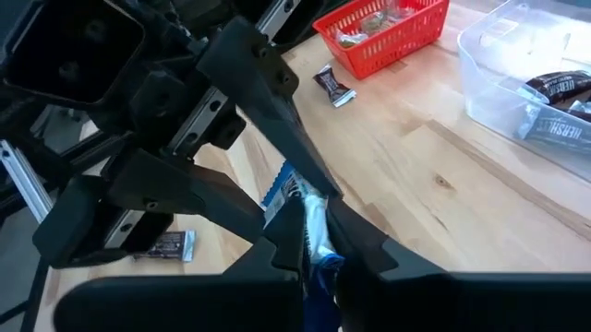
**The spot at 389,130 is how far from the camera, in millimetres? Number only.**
330

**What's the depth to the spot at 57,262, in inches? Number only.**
5.2

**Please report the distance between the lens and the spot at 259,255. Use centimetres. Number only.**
6.6

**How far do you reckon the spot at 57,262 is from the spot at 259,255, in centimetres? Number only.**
12.0

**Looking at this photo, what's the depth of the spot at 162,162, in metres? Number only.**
0.129

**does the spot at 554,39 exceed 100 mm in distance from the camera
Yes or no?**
Yes

